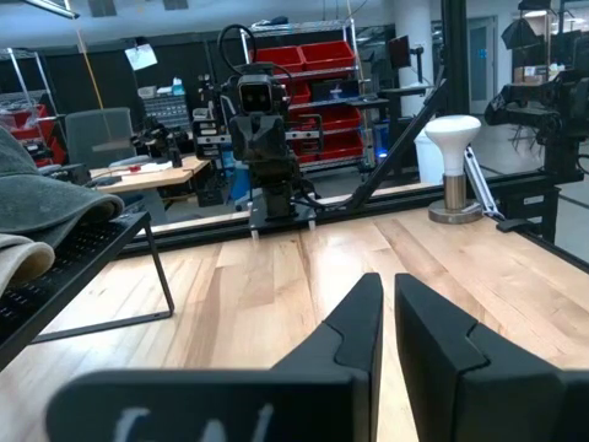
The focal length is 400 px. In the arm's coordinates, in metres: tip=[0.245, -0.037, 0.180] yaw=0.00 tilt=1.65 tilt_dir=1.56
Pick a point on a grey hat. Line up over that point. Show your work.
Grey hat: pixel (30, 204)
Going straight down, the gripper lands: below the image
Error right in the image ≈ -0.294 m
Error up in the image ≈ 0.232 m
Image right, in the arm's axes = (cos(yaw), sin(yaw)) = (cos(0.00), sin(0.00)) = (1.000, 0.000)
Image up, in the arm's axes = (-sin(yaw), cos(yaw)) = (0.000, 1.000)
Move = error right × image right + error up × image up = -0.294 × (1.000, 0.000) + 0.232 × (0.000, 1.000) = (-0.294, 0.232) m
New position = tip + move = (0.245, -0.037) + (-0.294, 0.232) = (-0.049, 0.195) m
Length of the move = √((-0.294)² + 0.232²) = 0.375 m
Already lined up (within 0.02 m)? 0.375 ≥ 0.02, so no
